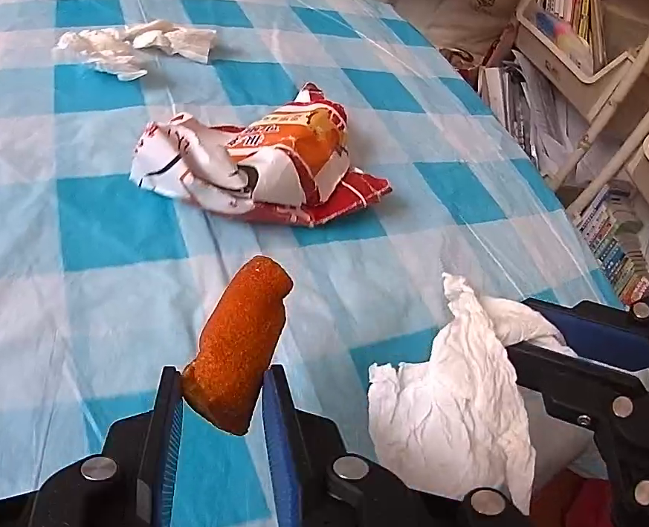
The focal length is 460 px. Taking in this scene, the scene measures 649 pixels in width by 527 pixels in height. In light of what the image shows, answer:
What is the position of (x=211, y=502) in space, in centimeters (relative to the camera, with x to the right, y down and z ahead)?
(-3.4, 8.0, 13.5)

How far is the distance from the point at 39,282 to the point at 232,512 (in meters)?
0.12

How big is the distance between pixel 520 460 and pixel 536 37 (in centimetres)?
95.2

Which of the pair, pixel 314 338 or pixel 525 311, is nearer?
pixel 525 311

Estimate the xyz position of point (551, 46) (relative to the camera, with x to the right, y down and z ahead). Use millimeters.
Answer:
(475, -415, 759)

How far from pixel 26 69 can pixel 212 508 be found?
274 mm

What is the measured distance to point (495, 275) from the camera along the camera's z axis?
0.26m

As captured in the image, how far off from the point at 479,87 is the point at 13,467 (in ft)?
3.43

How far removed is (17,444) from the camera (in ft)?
0.39

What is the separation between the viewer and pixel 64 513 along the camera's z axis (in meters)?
0.06

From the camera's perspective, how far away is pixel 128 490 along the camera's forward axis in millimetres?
70

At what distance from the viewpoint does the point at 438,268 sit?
0.814ft

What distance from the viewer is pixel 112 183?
0.20m

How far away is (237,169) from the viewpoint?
19.2cm

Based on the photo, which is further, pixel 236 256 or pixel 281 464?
pixel 236 256

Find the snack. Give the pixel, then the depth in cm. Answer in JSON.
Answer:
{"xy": [241, 348], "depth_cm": 12.0}

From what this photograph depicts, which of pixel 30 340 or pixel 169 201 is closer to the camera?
pixel 30 340

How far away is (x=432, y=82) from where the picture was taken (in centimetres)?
39.5
